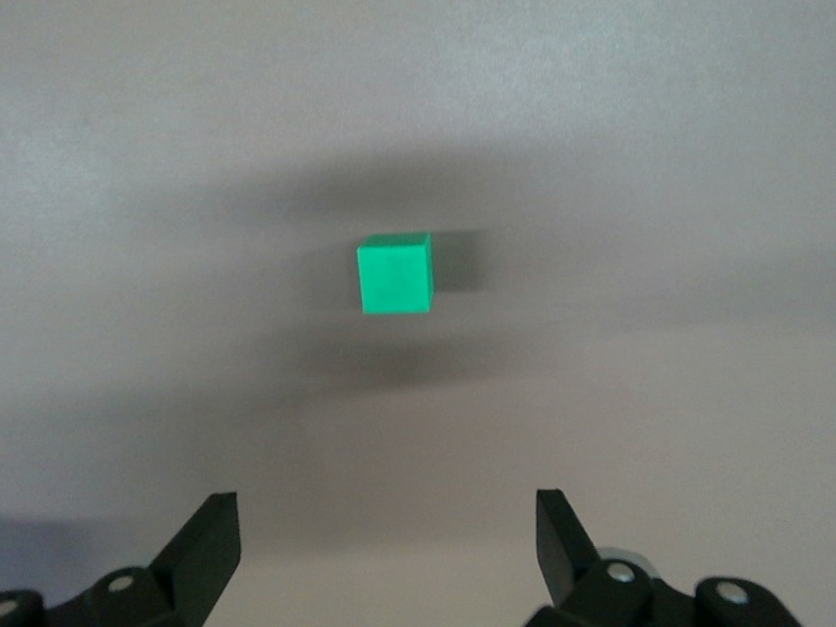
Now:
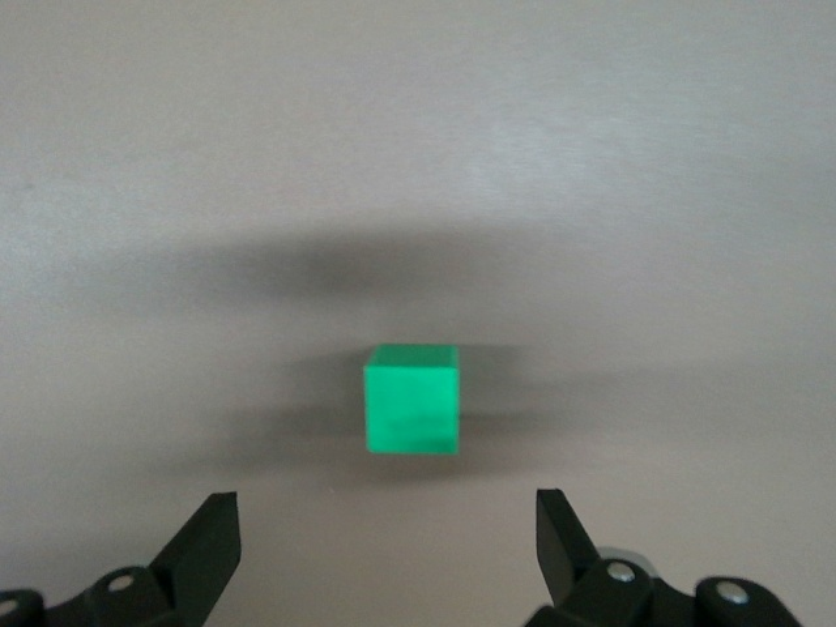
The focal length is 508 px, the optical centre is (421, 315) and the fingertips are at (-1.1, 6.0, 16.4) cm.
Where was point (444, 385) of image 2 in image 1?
[419, 259]
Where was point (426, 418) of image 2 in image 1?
[405, 285]
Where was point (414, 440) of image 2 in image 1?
[397, 302]
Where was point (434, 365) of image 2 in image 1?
[411, 244]
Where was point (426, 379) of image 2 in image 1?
[404, 255]
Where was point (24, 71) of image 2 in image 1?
[71, 24]
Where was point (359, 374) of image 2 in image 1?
[355, 255]
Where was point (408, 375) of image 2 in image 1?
[390, 252]
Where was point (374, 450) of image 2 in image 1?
[367, 311]
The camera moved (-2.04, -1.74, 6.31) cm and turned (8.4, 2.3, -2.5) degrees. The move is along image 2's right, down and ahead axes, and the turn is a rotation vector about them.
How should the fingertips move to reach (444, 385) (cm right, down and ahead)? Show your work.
Match in image 1: (419, 259)
Lens distortion: small
With the camera's turn undone = (419, 259) rotated by (-8.4, -2.3, 2.5) degrees = (399, 333)
Shift in y = 333 - 385 = -52 px
Pixels from centre = 333 - 315 = 18 px
Depth = (focal length * move down - pixels from centre * move ahead) / shift = (508 * (-1.74) - 18 * 6.31) / (-52) = (-883.92 - 113.58) / (-52) = -997.5 / (-52) = 19.2 cm
Right of the camera = (x - centre x) * depth / focal length = (444 - 421) * 19.2 / 508 = 0.9 cm
Down from the camera = (y - centre y) * depth / focal length = (385 - 315) * 19.2 / 508 = 2.6 cm
From the fingertips = (right, down, depth) - fingertips = (0.9, 2.6, 19.2) - (-1.1, 6.0, 16.4) = (2.0, -3.4, 2.8) cm
Between the fingers? no
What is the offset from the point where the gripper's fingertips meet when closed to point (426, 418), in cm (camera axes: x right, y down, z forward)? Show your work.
Match in image 1: (405, 285)
Lens distortion: small
With the camera's turn undone = (405, 285) rotated by (-8.4, -2.3, 2.5) degrees = (384, 359)
Shift in y = 359 - 418 = -59 px
Pixels from centre = 359 - 315 = 44 px
Depth = (focal length * move down - pixels from centre * move ahead) / shift = (508 * (-1.74) - 44 * 6.31) / (-59) = (-883.92 - 277.64) / (-59) = -1161.56 / (-59) = 19.7 cm
Right of the camera = (x - centre x) * depth / focal length = (426 - 421) * 19.7 / 508 = 0.2 cm
Down from the camera = (y - centre y) * depth / focal length = (418 - 315) * 19.7 / 508 = 4.0 cm
From the fingertips = (right, down, depth) - fingertips = (0.2, 4.0, 19.7) - (-1.1, 6.0, 16.4) = (1.3, -2.0, 3.3) cm
Between the fingers? no
